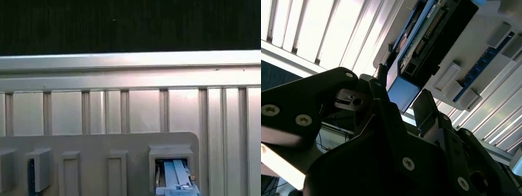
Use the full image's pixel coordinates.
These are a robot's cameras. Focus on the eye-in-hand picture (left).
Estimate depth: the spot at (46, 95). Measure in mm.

307 mm.

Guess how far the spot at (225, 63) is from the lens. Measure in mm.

283 mm.

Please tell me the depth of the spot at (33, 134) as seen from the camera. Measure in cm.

30.3 cm.

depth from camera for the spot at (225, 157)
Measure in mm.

281 mm.

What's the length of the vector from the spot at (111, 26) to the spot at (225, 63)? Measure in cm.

89.6 cm.

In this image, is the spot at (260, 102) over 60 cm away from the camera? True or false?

False.

